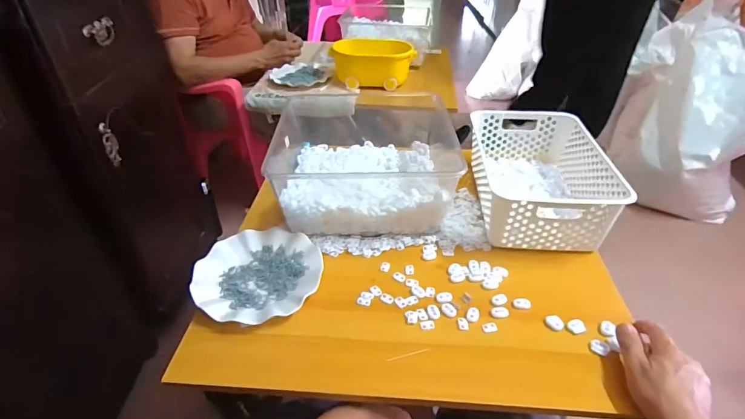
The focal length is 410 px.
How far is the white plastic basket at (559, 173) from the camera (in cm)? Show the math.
Opposite edges: (476, 191), (635, 191)
True size ≈ 28.5 cm
Apparent size = 635 - 476 = 159 px
Depth = focal length × true size / apparent size = 410 × 28.5 / 159 = 73.5 cm
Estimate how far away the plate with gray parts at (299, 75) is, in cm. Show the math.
Opposite edges: (268, 77), (331, 73)
True size ≈ 19.8 cm
Apparent size = √((331 - 268)² + (77 - 73)²) = 63 px
Depth = focal length × true size / apparent size = 410 × 19.8 / 63 = 128.9 cm
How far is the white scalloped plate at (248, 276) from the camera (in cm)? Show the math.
Opposite edges: (192, 276), (321, 276)
True size ≈ 19.3 cm
Apparent size = 321 - 192 = 129 px
Depth = focal length × true size / apparent size = 410 × 19.3 / 129 = 61.3 cm
